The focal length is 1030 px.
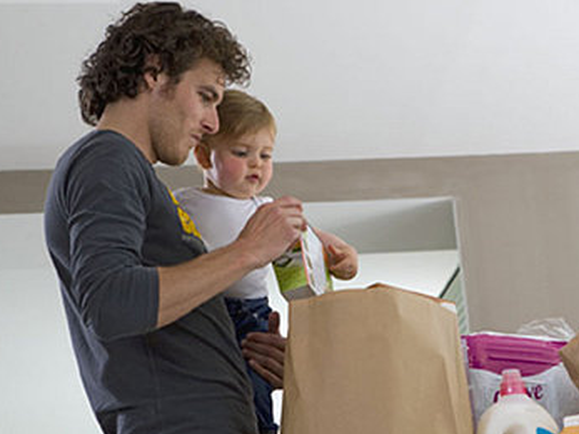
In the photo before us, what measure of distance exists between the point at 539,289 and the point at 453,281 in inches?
33.6

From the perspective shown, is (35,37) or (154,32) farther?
(35,37)

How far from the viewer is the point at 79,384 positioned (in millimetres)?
5852

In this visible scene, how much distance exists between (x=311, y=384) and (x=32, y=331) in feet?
13.6

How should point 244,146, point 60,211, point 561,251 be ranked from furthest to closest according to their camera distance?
1. point 561,251
2. point 244,146
3. point 60,211

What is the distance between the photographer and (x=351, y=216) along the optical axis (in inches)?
148

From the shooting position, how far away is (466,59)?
9.87ft

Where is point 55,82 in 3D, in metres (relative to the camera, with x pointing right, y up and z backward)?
(-0.68, 0.39, -3.08)

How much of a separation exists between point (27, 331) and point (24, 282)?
2.33ft

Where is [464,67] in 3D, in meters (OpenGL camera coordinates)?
(0.52, 0.45, -3.05)

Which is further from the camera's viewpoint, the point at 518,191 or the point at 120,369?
the point at 518,191

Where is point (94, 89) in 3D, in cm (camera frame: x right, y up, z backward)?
(-29, 19, -155)

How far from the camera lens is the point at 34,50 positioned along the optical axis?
2921 mm

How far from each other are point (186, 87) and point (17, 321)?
366 cm

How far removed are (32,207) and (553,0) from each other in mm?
1873

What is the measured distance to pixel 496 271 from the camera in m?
3.52

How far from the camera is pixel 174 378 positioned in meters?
1.29

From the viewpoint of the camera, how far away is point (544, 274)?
3508 mm

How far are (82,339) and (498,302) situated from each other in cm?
234

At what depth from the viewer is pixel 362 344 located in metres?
1.15

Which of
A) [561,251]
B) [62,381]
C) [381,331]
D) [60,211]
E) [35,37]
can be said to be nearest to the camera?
[381,331]

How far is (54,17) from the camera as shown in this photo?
2773mm

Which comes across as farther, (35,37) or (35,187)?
(35,187)
